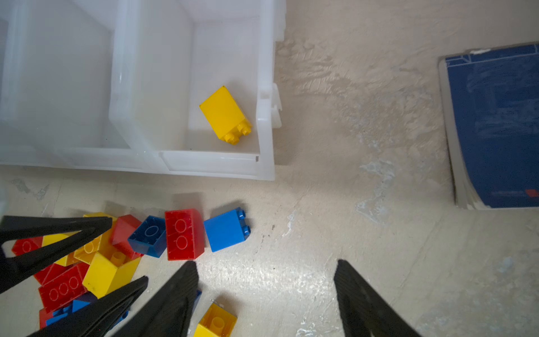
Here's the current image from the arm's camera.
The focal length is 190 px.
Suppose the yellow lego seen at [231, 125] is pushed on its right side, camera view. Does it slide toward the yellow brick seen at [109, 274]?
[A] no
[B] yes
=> B
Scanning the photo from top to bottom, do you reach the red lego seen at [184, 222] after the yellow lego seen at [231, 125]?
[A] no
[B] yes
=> B
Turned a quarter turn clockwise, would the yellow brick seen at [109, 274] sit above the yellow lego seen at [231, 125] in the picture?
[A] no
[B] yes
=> B
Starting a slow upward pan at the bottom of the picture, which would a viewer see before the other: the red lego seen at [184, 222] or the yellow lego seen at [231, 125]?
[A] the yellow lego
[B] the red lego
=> B
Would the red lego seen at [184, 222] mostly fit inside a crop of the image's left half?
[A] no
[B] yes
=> B
